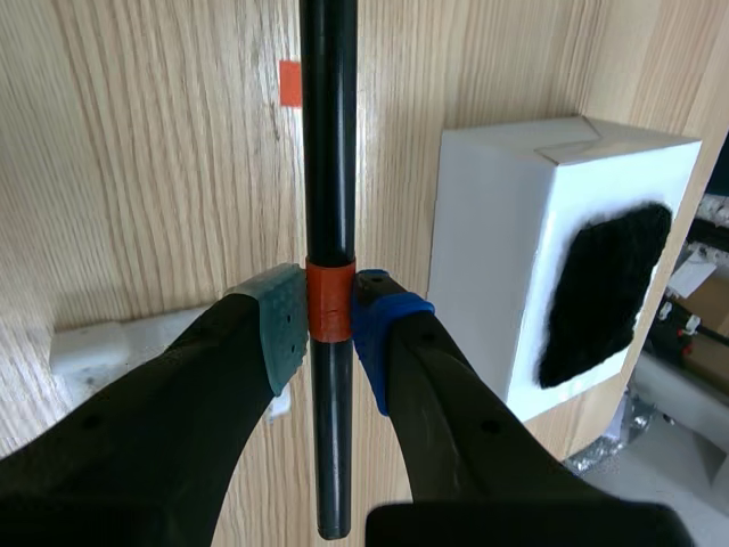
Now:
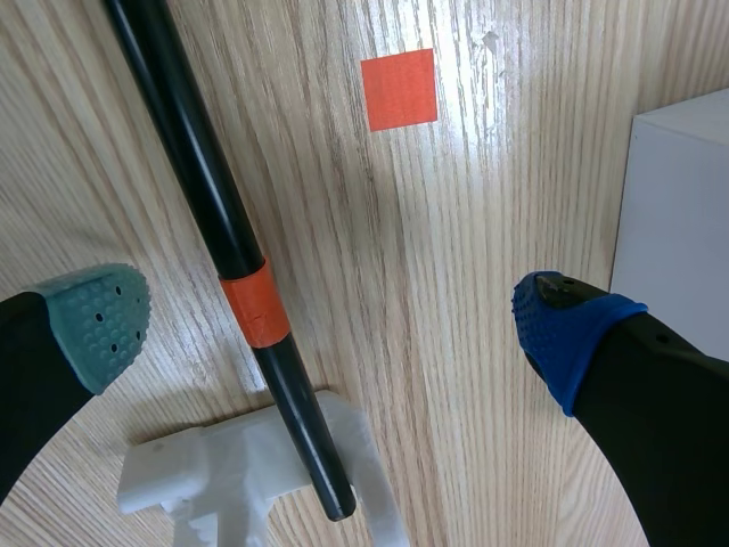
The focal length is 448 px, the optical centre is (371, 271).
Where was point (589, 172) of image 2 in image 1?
[415, 162]
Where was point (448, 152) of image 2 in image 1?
hidden
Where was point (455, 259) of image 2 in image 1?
hidden
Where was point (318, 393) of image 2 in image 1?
hidden
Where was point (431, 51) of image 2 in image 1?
hidden
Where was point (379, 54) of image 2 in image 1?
[292, 59]
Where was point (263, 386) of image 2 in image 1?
[177, 292]
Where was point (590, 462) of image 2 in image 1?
hidden
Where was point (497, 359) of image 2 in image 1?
hidden
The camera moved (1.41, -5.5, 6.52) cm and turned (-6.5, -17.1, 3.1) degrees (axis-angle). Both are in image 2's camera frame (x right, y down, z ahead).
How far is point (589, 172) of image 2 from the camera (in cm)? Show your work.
Match in image 1: (415, 162)
Lens distortion: small
With the camera's turn undone = (415, 162) rotated by (6.5, 17.1, -3.1) degrees = (555, 89)
Disparity in y = 89 - 172 = -83 px
Pixels from centre = 89 - 271 = -182 px
Depth = (focal length * move down - pixels from centre * move ahead) / disparity = (448 * (-5.5) - (-182) * 6.52) / (-83) = (-2464 - (-1186.64)) / (-83) = -1277.36 / (-83) = 15.4 cm
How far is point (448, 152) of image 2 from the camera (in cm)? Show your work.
Match in image 1: hidden, so can't triangulate
Depth ~ 13.6 cm
